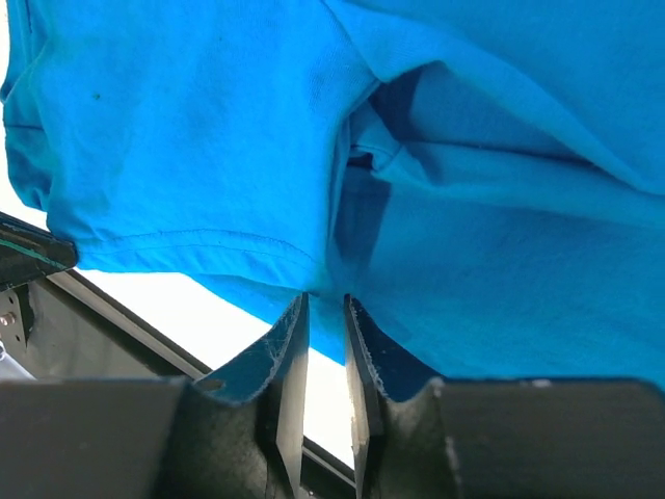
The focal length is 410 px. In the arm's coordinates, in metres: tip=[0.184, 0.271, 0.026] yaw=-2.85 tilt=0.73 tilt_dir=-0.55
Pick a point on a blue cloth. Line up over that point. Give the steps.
Blue cloth: at (449, 163)
Spot straight below the gripper: (329, 303)
Gap right in the picture ≈ 0.039 m
Gap up in the picture ≈ 0.055 m
Picture right, in the arm's axes = (cos(yaw), sin(yaw)) = (cos(-2.85), sin(-2.85)) = (-0.958, -0.287)
Picture up, in the arm's axes = (-sin(yaw), cos(yaw)) = (0.287, -0.958)
Move = gap right × picture right + gap up × picture up = 0.039 × (-0.958, -0.287) + 0.055 × (0.287, -0.958) = (-0.022, -0.064) m
Goal = tip + move = (0.184, 0.271) + (-0.022, -0.064) = (0.162, 0.207) m
Distance to move = √((-0.022)² + (-0.064)²) = 0.068 m
Already lined up (within 0.02 m)? 0.068 ≥ 0.02, so no
